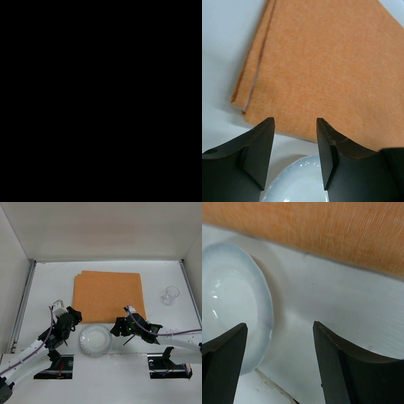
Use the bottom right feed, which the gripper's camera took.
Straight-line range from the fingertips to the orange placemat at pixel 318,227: 10.0 cm.
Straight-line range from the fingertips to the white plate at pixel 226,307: 14.8 cm.
